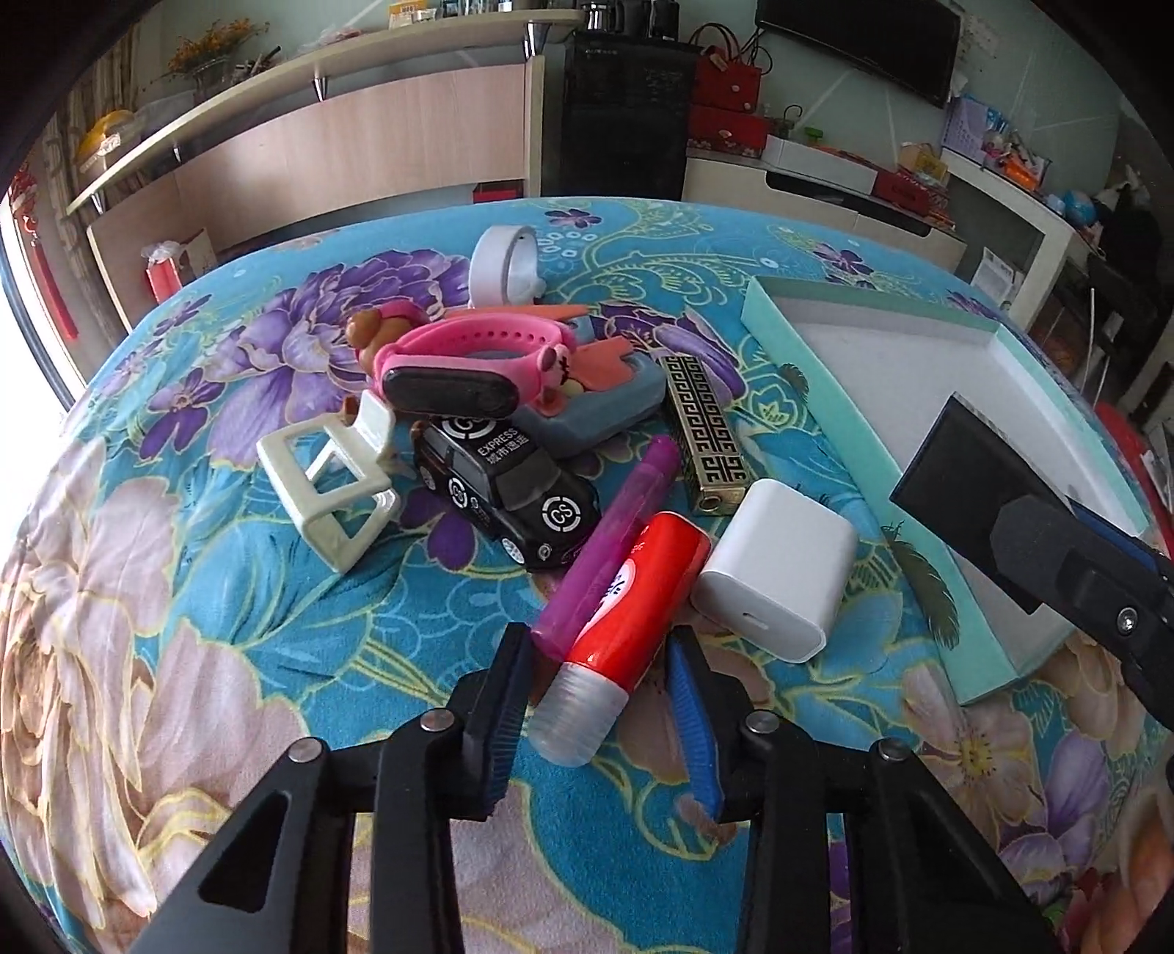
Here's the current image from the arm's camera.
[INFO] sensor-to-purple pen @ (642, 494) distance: 14.2 centimeters
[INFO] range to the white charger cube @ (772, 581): 11.6 centimeters
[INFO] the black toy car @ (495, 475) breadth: 3.2 centimeters
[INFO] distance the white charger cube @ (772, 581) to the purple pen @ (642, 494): 4.9 centimeters
